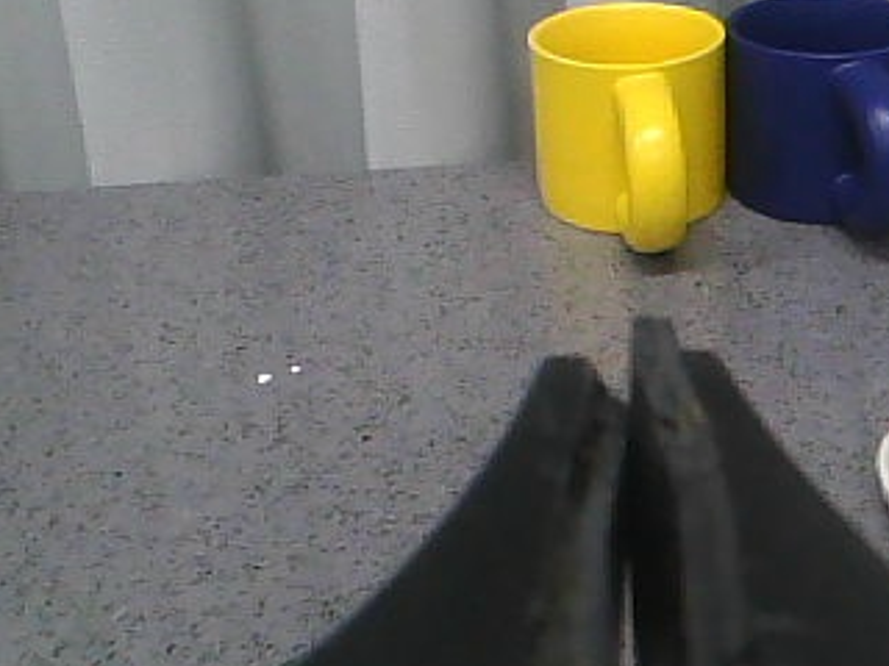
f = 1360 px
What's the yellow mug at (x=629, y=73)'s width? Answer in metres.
Around 0.08 metres.

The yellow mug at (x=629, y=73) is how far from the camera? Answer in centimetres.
Around 57 centimetres.

